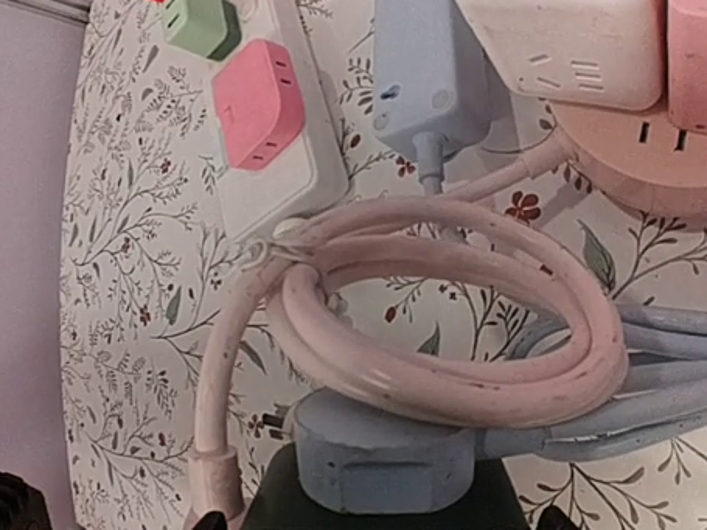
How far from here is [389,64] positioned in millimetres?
205

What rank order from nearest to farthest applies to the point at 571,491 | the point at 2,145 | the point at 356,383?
the point at 356,383 < the point at 571,491 < the point at 2,145

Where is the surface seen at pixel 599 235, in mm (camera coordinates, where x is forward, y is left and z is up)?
(200, -99, 12)

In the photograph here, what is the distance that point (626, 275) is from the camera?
0.626 feet

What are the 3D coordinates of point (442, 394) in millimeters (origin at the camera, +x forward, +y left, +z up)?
(86, -15, -22)

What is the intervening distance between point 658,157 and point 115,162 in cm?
49.0

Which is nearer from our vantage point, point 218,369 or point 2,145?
point 218,369

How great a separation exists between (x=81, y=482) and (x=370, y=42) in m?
0.552

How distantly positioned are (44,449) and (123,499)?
222 mm

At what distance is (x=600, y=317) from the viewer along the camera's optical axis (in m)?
0.103

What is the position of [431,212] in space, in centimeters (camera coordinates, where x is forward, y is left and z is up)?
(12.7, -1.9, 1.3)

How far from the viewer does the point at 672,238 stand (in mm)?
180

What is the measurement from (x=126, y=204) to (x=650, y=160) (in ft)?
1.463

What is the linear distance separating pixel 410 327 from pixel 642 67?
0.167 meters

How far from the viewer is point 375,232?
4.89 inches

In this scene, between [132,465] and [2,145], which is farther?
[2,145]

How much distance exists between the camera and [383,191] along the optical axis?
0.273m

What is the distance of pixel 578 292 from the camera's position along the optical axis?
110 mm

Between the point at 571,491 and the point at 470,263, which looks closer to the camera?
the point at 470,263

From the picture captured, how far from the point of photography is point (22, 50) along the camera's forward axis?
599 mm

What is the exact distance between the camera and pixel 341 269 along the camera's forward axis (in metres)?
0.119

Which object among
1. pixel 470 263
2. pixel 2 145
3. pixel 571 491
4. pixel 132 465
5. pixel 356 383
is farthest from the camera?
pixel 2 145

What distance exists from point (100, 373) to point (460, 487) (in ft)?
1.607
